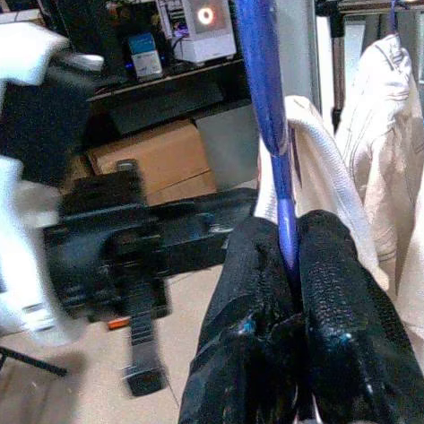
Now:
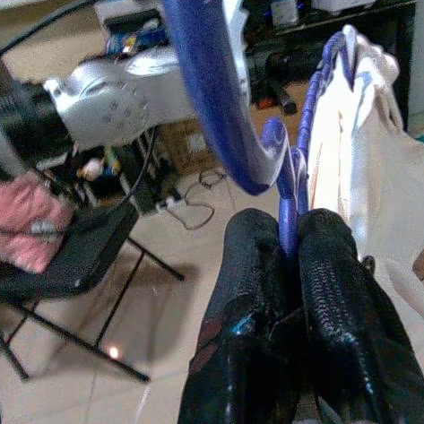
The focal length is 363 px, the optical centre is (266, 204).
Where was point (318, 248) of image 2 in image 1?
on the gripper
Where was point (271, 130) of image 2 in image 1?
moved
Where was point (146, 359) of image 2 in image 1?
out of view
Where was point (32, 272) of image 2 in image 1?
out of view
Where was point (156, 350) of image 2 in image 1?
out of view
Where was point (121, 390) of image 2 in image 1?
out of view
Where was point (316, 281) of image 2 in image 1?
on the gripper
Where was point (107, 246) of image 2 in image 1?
out of view
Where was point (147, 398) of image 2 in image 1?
out of view
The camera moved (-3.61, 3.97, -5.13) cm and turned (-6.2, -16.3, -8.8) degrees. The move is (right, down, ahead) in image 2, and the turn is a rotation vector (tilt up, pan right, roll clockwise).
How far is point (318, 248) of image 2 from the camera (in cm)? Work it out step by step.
Match in image 1: it moves with the camera, so can't triangulate
Estimated depth ~ 7.2 cm
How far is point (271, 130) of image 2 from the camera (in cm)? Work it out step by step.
Match in image 1: it moved, so can't triangulate
Estimated depth ~ 8.2 cm
